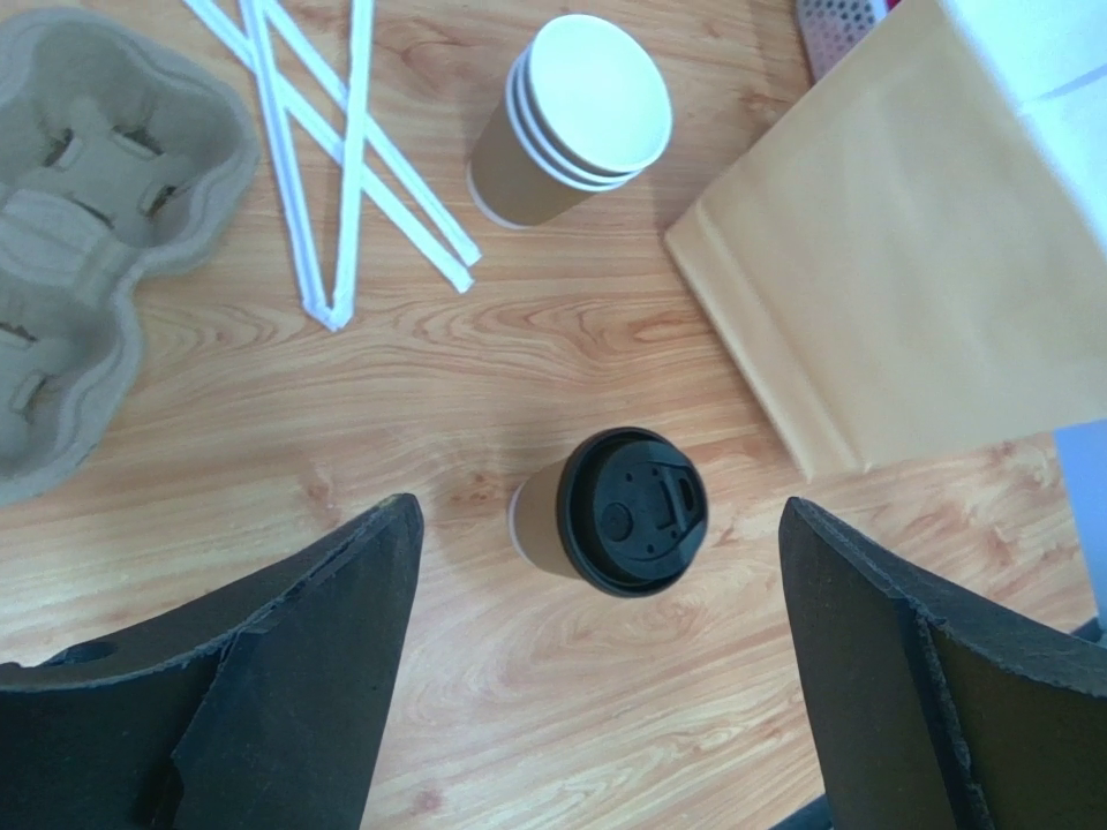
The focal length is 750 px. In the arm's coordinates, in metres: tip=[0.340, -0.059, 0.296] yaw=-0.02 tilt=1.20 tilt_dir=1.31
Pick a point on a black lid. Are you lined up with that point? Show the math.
Black lid: pixel (631, 491)
Where the gripper would land, going straight down: (310, 577)
Error right in the image ≈ 0.132 m
Error up in the image ≈ 0.043 m
Image right, in the arm's axes = (cos(yaw), sin(yaw)) = (cos(-0.02), sin(-0.02)) = (1.000, -0.020)
Image up, in the arm's axes = (-sin(yaw), cos(yaw)) = (0.020, 1.000)
Move = error right × image right + error up × image up = 0.132 × (1.000, -0.020) + 0.043 × (0.020, 1.000) = (0.133, 0.040) m
New position = tip + move = (0.340, -0.059) + (0.133, 0.040) = (0.473, -0.019) m
Length of the move = √(0.133² + 0.040²) = 0.139 m
Lined up (within 0.02 m)? 0.139 ≥ 0.02, so no
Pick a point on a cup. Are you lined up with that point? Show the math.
Cup: pixel (539, 168)
Where the gripper would land, going straight down: (310, 577)
Error right in the image ≈ 0.078 m
Error up in the image ≈ 0.214 m
Image right, in the arm's axes = (cos(yaw), sin(yaw)) = (cos(-0.02), sin(-0.02)) = (1.000, -0.020)
Image up, in the arm's axes = (-sin(yaw), cos(yaw)) = (0.020, 1.000)
Move = error right × image right + error up × image up = 0.078 × (1.000, -0.020) + 0.214 × (0.020, 1.000) = (0.082, 0.212) m
New position = tip + move = (0.340, -0.059) + (0.082, 0.212) = (0.422, 0.153) m
Length of the move = √(0.082² + 0.212²) = 0.227 m
Lined up (within 0.02 m)? 0.227 ≥ 0.02, so no
